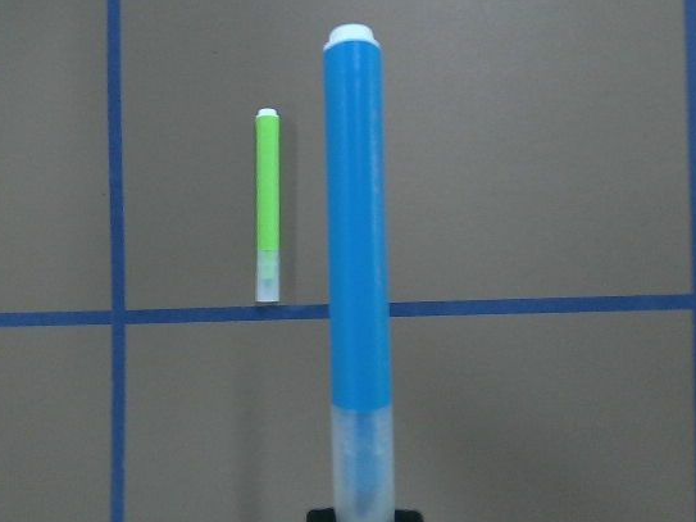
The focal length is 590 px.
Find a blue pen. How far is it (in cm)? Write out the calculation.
Location: (354, 90)
Edges: (329, 279), (385, 277)
Span in the image = sqrt((385 - 329)**2 + (279 - 277)**2) = 56 px
Physical span ~ 1.4 cm
Depth = focal length * physical span / span in the image = 590 * 1.4 / 56 = 14.8 cm
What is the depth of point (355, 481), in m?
0.14
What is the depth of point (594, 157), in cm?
38.5
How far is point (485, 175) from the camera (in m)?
0.39
